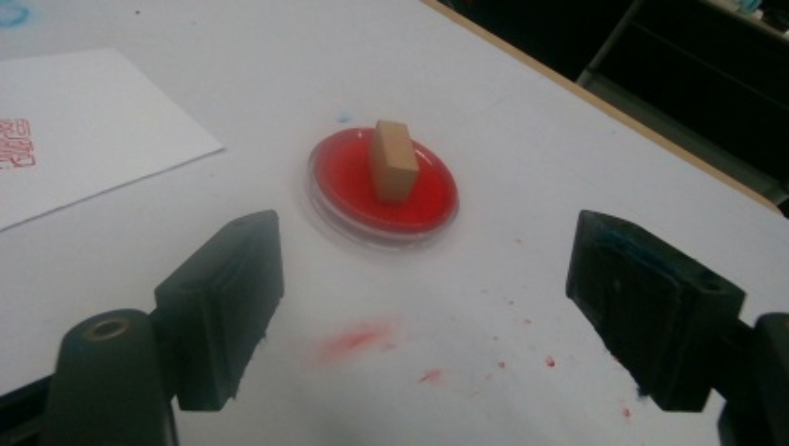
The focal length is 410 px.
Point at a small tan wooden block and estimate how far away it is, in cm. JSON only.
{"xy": [393, 155], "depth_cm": 18.1}
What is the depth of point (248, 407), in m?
0.129
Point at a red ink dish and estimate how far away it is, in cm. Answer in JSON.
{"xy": [382, 223], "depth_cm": 18.3}
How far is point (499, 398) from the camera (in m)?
0.158
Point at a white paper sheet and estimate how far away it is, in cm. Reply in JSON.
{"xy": [97, 132], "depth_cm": 18.7}
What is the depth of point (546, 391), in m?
0.168
